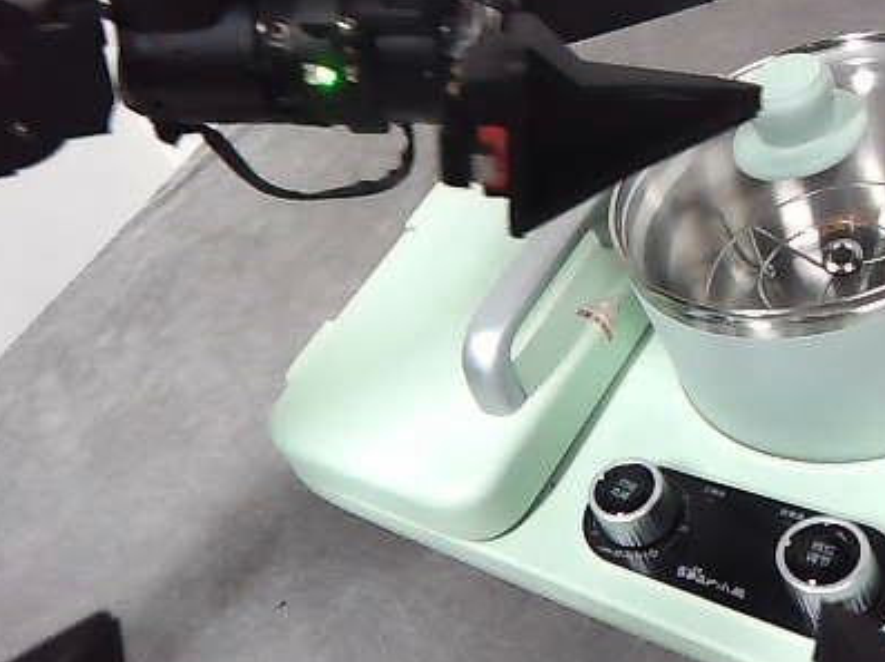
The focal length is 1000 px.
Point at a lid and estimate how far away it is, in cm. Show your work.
Pixel: (883, 170)
Endpoints: (786, 53), (870, 310)
Apparent size = sqrt((870 - 786)^2 + (310 - 53)^2) = 270 px
Actual size: about 9.6 cm
Depth = focal length * actual size / apparent size = 1000 * 9.6 / 270 = 35.6 cm
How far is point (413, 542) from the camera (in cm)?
55.1
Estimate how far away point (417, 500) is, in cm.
45.8
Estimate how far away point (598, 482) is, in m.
0.427
